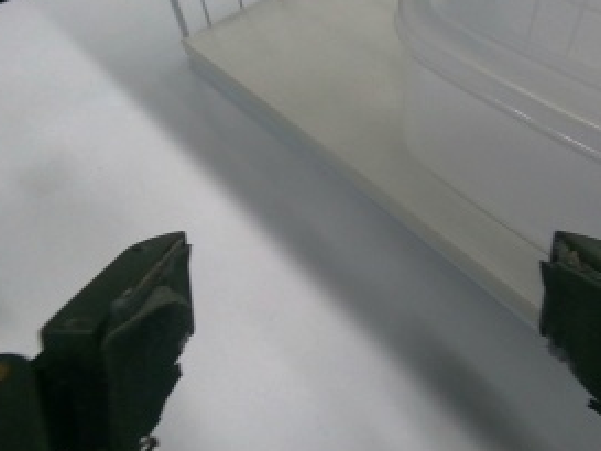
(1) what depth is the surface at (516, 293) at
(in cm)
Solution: 15.9 cm, roughly.
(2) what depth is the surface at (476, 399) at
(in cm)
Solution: 15.4 cm, roughly.
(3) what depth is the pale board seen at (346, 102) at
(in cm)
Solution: 22.7 cm, roughly.
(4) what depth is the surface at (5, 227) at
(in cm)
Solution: 22.9 cm, roughly.
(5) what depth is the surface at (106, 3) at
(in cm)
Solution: 34.7 cm, roughly.
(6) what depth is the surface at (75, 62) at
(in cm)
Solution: 30.6 cm, roughly.
